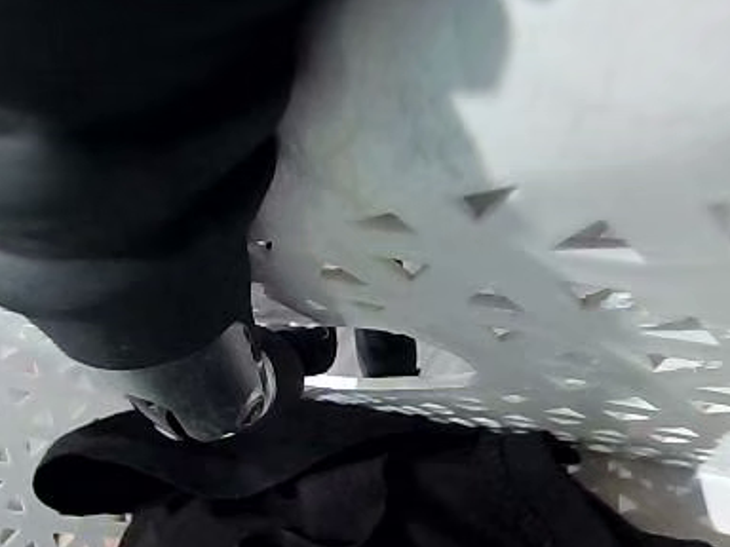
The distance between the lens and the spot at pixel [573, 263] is 0.063 meters.
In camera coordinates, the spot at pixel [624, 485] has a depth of 0.174 meters.
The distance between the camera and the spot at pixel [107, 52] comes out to 0.043 meters.
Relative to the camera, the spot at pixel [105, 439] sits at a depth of 0.173 meters.
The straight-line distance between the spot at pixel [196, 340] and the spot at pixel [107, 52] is 0.043 meters.
